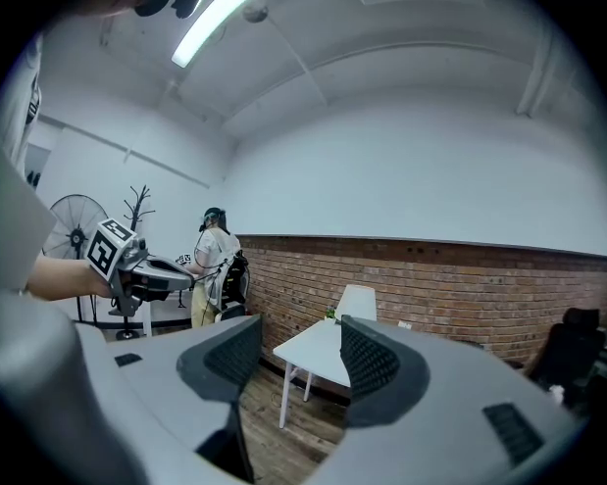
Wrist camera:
> For the lamp and the spot at <228, 216>, which is farther from the camera?
the spot at <228, 216>
